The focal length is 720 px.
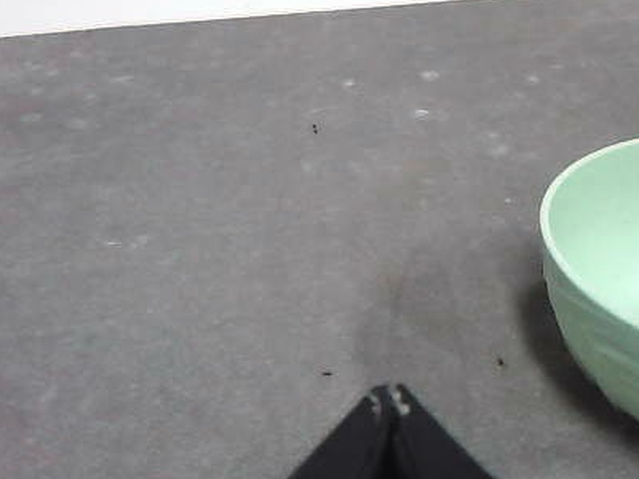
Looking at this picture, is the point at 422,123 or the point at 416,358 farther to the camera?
the point at 422,123

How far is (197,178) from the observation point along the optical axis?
1.524 ft

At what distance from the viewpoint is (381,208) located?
0.414 meters

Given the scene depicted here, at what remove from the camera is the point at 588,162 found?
28.2 centimetres

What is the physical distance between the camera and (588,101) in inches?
20.11

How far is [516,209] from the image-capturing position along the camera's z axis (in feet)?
1.306

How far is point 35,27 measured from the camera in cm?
76.5

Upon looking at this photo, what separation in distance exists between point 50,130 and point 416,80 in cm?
27.5

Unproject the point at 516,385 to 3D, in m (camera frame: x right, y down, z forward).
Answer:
(0.080, 0.059, 0.286)

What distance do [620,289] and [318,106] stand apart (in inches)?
12.04

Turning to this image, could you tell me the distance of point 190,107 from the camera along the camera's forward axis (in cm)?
56.5

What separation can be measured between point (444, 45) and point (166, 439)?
468 millimetres

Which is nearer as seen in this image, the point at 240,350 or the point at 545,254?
the point at 545,254

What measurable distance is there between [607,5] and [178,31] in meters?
0.422

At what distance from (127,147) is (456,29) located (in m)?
0.331

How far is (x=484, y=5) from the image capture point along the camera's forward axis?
0.730 meters

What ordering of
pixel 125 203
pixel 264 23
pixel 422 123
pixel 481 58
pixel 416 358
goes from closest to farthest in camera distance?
1. pixel 416 358
2. pixel 125 203
3. pixel 422 123
4. pixel 481 58
5. pixel 264 23

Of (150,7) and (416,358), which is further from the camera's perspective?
(150,7)

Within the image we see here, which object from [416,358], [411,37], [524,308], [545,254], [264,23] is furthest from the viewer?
[264,23]

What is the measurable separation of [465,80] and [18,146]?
32.9cm

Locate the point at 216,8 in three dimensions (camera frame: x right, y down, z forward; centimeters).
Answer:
(-10.3, -23.4, 75.9)

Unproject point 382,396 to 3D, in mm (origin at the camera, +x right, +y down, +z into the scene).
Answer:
(11, 27, 123)

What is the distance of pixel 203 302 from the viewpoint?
1.161ft
